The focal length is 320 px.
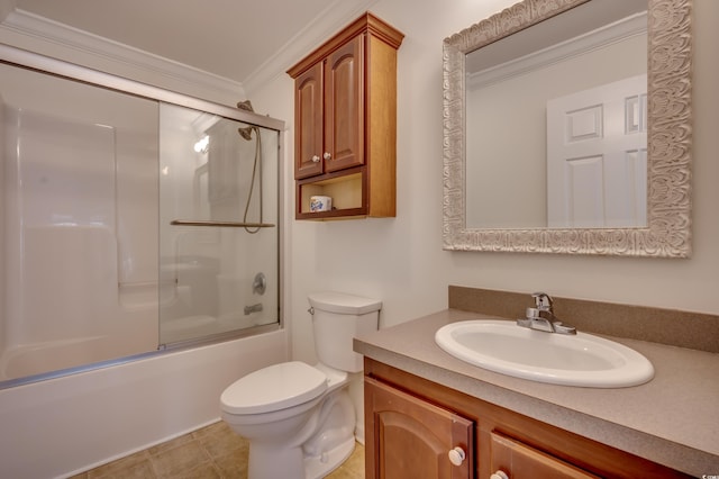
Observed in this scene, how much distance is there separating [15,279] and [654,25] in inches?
127

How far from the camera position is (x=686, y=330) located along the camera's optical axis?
0.86 m

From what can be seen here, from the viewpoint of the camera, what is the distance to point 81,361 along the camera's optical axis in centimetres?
219

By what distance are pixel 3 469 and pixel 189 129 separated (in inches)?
74.2

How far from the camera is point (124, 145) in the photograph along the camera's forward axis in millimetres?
2320

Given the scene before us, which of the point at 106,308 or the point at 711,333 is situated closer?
the point at 711,333

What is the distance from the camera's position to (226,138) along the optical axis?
7.36ft

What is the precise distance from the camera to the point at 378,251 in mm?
1676

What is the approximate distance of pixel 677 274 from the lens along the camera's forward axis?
0.89 meters

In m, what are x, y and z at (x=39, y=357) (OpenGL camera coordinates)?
(-2.02, -0.74, -2.02)

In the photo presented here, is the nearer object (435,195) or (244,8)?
(435,195)

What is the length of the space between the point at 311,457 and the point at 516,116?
1.77 meters

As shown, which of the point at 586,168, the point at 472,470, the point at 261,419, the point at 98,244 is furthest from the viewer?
the point at 98,244

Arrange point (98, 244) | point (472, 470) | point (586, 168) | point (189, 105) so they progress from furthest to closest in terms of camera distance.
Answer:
point (98, 244) > point (189, 105) > point (586, 168) > point (472, 470)

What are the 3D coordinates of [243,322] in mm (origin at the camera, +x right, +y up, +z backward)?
(-809, -574, -2225)

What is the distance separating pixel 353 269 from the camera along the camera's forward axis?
1816mm

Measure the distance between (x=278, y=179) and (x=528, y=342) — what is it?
1.94 metres

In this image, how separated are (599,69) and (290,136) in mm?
1805

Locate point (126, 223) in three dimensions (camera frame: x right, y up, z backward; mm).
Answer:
(-1705, 119, -2340)

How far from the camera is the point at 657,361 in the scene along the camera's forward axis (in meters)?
0.78

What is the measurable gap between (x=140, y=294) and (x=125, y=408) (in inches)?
37.8

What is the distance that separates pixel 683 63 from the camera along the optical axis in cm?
86

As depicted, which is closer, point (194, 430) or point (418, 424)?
point (418, 424)
